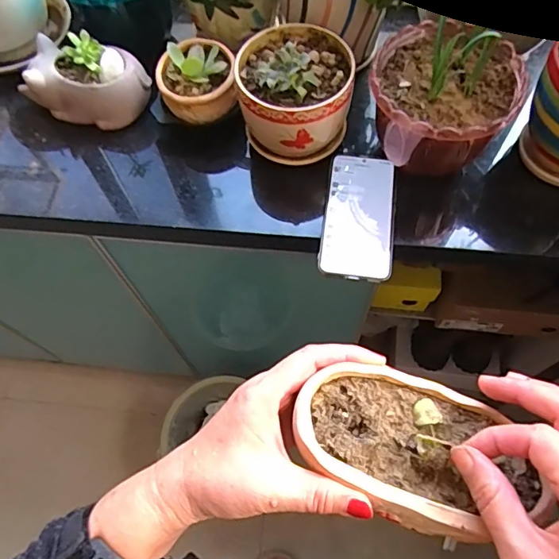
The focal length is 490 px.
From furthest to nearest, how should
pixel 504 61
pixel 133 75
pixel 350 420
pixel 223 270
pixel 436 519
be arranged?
1. pixel 223 270
2. pixel 133 75
3. pixel 504 61
4. pixel 350 420
5. pixel 436 519

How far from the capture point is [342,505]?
263mm

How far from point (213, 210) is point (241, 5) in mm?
662

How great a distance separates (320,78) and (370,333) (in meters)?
0.710

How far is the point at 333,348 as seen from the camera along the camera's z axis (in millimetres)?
302

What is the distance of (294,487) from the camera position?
0.268m

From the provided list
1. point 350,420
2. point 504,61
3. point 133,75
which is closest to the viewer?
point 350,420

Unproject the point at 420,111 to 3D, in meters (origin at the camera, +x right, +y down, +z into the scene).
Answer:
(0.135, -0.161, 0.470)

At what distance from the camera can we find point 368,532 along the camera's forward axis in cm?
185.4

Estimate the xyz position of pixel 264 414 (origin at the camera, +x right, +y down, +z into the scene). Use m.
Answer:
(-0.009, 0.079, 0.286)

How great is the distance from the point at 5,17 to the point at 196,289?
0.758m

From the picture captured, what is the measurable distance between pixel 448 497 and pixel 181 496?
0.491ft

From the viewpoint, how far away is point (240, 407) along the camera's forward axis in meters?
0.288

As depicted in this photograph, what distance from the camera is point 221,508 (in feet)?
0.903

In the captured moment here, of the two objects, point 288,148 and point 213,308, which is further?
point 213,308

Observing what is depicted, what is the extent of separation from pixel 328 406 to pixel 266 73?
0.351 metres

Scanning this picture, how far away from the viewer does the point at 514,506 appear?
0.236 metres

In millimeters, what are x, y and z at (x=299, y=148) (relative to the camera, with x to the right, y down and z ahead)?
(22, -143, 532)

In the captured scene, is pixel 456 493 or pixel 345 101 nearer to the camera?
pixel 456 493

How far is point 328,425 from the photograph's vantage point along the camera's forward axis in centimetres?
28.2

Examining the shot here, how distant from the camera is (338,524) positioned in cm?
194.1

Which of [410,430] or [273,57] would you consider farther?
[273,57]

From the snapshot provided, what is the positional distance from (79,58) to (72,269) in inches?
38.10
